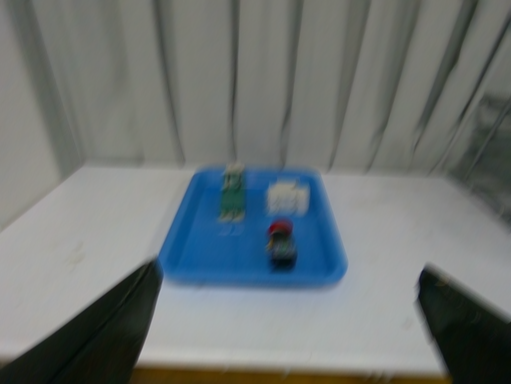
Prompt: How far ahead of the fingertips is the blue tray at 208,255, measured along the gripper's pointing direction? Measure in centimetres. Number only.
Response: 30.6

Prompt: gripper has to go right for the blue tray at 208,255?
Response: no

